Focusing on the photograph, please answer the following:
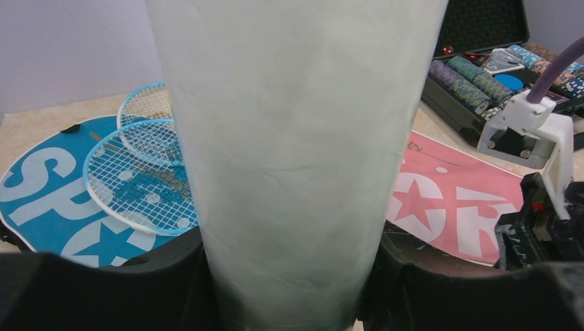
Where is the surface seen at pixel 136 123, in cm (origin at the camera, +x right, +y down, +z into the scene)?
(-26.1, -6.8, 48.0)

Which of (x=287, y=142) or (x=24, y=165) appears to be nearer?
(x=287, y=142)

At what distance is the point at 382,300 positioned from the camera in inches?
3.27

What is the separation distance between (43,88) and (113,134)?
20.9 cm

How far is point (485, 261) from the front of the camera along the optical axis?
1.167ft

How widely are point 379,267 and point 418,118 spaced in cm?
53.7

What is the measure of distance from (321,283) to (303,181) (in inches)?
1.33

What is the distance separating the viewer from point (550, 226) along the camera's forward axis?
0.604 ft

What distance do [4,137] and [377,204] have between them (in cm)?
67.1

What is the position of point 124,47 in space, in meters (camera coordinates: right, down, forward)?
(-0.314, -0.215, 0.535)

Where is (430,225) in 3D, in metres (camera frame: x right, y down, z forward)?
(0.173, 0.077, 0.384)

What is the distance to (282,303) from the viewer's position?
0.083 meters

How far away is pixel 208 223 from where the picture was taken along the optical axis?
0.076 m

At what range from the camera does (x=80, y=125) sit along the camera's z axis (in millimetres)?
490

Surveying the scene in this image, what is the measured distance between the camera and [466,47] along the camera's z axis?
0.650m

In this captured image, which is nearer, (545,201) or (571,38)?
(545,201)

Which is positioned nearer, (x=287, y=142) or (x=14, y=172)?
(x=287, y=142)

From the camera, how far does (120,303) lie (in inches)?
1.96

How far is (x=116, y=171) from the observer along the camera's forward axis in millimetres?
426

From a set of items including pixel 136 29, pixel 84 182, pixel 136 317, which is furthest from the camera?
pixel 136 29

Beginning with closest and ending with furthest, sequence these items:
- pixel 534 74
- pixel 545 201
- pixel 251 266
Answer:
pixel 251 266 < pixel 545 201 < pixel 534 74

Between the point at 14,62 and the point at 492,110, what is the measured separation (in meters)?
0.799

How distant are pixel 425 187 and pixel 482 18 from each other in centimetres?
49.1
